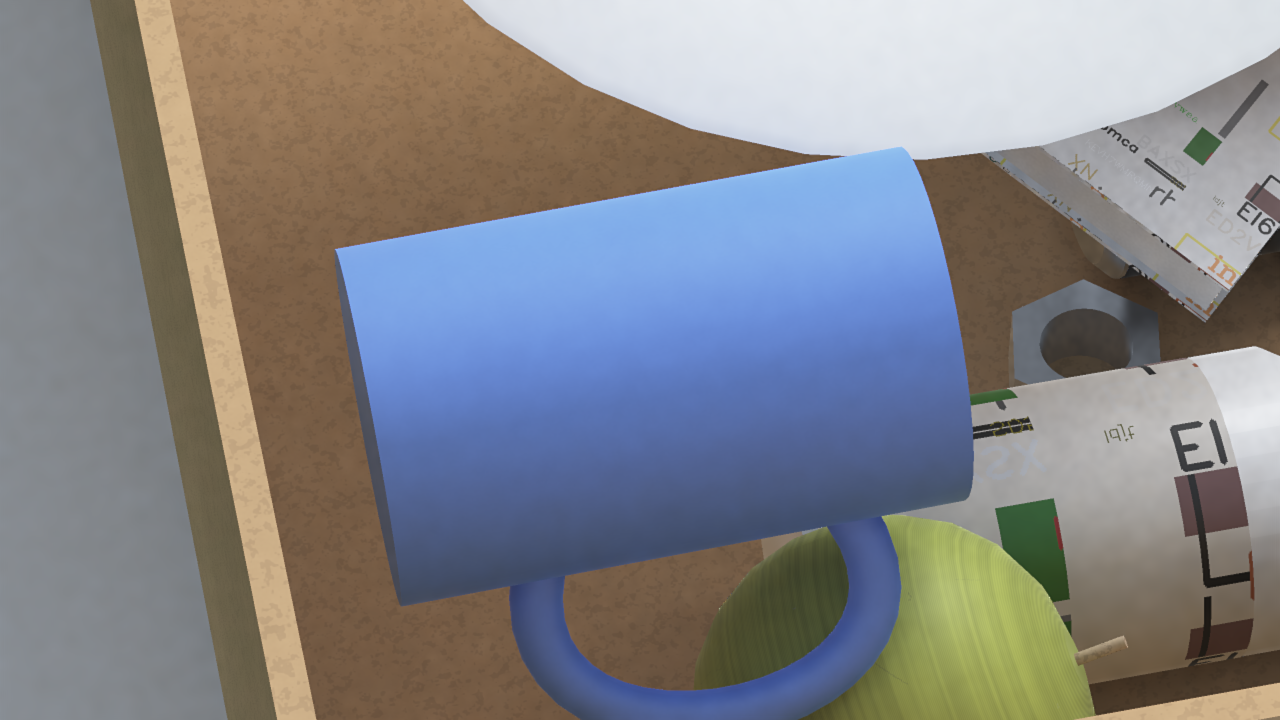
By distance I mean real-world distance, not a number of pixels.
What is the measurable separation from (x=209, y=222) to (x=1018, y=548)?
223mm

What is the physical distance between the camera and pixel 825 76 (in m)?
0.99

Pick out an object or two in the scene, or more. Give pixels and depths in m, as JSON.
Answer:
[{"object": "mug", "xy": [664, 403], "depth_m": 0.911}]

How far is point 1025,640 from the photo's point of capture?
38.15 inches

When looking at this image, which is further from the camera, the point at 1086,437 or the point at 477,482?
the point at 1086,437

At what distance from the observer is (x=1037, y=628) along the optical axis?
3.194 ft

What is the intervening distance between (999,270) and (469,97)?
132mm

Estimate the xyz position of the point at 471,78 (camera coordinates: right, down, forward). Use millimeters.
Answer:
(-39, -66, 1188)

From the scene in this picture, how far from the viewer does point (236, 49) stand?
3.917ft

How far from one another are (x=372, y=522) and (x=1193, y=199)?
191mm

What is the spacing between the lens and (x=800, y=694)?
37.35 inches

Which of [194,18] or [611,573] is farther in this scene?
[194,18]

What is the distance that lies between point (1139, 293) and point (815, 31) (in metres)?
0.18

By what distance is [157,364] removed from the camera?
1.14 m

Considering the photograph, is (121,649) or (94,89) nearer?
(121,649)

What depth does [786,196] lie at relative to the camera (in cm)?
92.8

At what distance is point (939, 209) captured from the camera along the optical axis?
1.16 m

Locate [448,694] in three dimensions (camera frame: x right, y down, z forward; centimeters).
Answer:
(-4.1, 7.1, 108.3)
